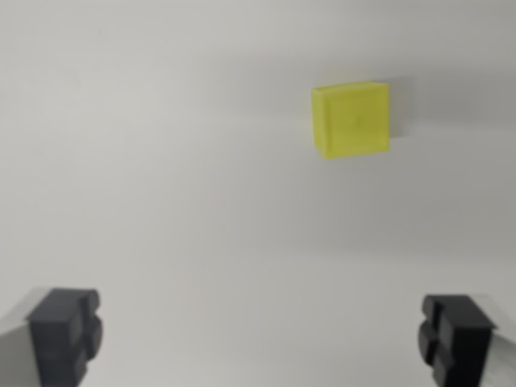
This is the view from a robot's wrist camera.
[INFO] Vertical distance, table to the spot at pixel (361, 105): 5 cm
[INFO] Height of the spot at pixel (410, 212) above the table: 0 cm
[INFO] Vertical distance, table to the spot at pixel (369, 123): 5 cm
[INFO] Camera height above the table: 39 cm
